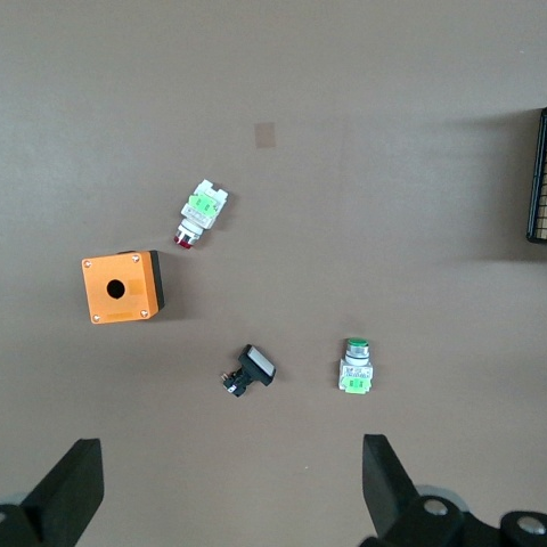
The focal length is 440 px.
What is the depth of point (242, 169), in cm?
54.3
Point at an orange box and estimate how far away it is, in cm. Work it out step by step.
Pixel: (124, 290)
Endpoints: (86, 292), (161, 282)
Size in pixels = sqrt((161 - 86)^2 + (292 - 282)^2) = 76 px
Real size: about 8.7 cm
Distance = focal length * real size / size in pixels = 440 * 8.7 / 76 = 50.4 cm
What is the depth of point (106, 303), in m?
0.513
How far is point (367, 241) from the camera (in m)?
0.547
